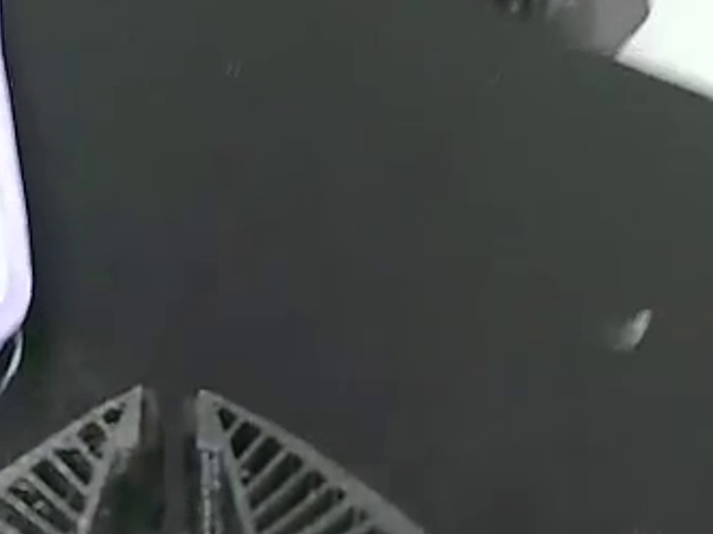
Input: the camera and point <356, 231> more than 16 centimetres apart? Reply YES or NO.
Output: YES
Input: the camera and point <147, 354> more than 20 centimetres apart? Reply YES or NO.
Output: YES
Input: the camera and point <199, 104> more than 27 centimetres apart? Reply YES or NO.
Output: YES
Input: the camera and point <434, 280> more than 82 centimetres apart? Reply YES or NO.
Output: NO
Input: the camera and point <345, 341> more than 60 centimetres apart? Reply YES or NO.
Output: NO
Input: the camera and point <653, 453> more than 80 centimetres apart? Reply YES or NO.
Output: NO
